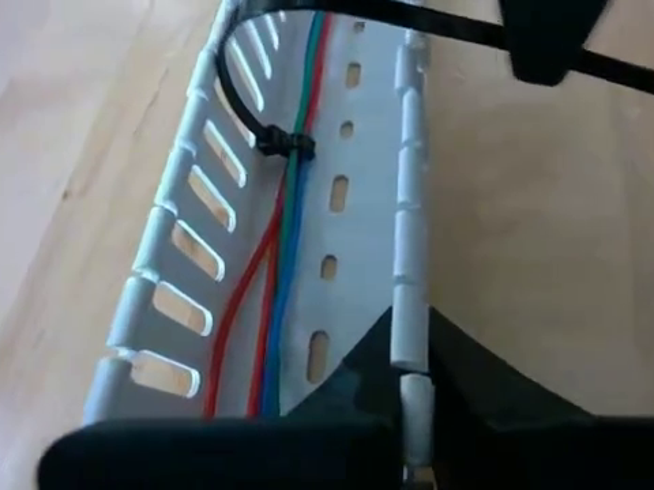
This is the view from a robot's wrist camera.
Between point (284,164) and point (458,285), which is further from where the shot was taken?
I think point (284,164).
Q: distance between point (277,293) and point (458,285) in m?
Estimated: 0.050 m.
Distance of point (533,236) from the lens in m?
Depth: 0.120 m.
